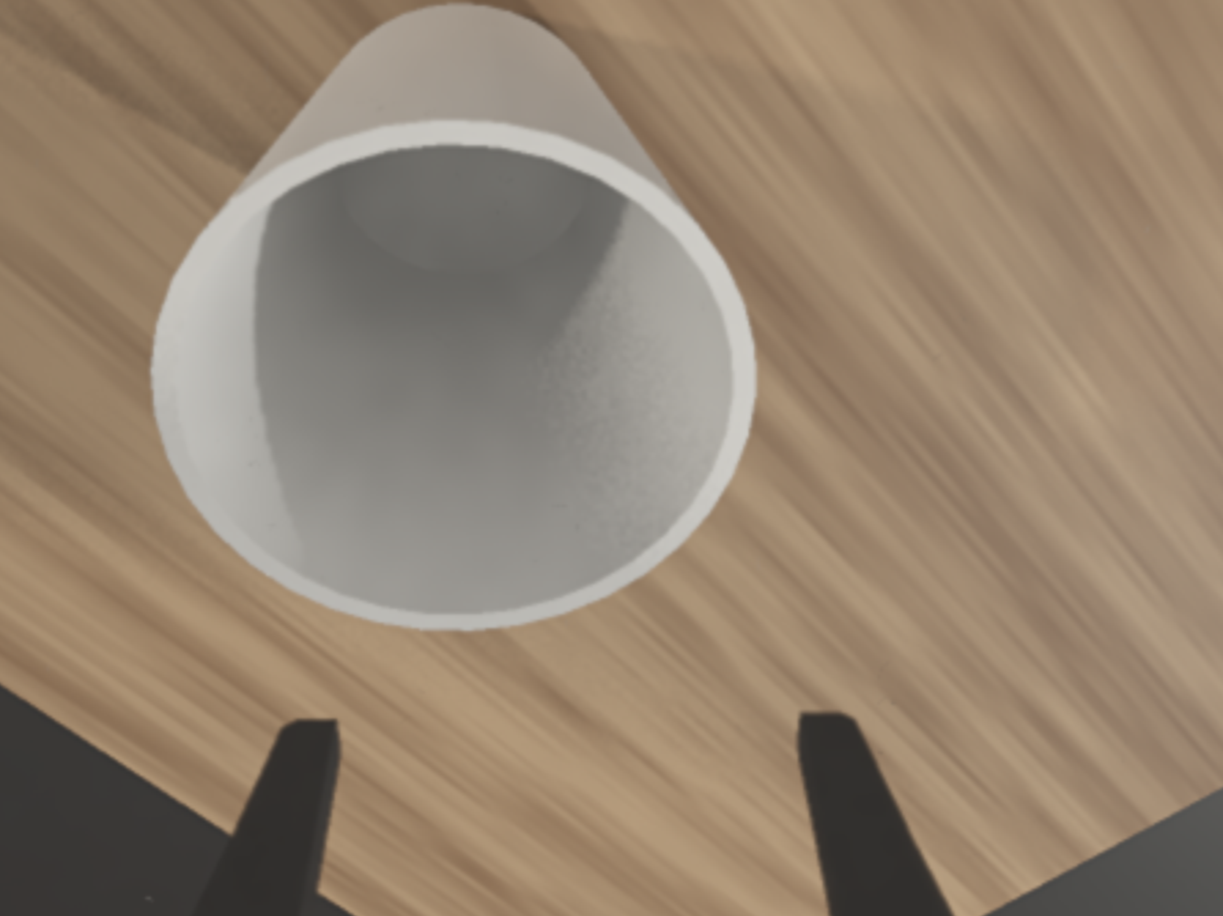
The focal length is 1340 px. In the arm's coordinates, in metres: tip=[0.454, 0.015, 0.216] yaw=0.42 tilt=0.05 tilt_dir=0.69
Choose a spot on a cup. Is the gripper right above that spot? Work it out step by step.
Cup: pixel (453, 341)
Spot straight below the gripper: (520, 132)
Offset right in the image ≈ -0.014 m
Offset up in the image ≈ -0.032 m
Image right, in the arm's axes = (cos(yaw), sin(yaw)) = (cos(0.42), sin(0.42)) = (0.913, 0.408)
Image up, in the arm's axes = (-sin(yaw), cos(yaw)) = (-0.408, 0.913)
Move = offset right × image right + offset up × image up = -0.014 × (0.913, 0.408) + (-0.032) × (-0.408, 0.913) = (0.000, -0.035) m
Target = tip + move = (0.454, 0.015) + (0.000, -0.035) = (0.454, -0.020) m
Length of the move = √(0.000² + (-0.035)²) = 0.035 m
Lined up (within 0.02 m)? 0.035 ≥ 0.02, so no
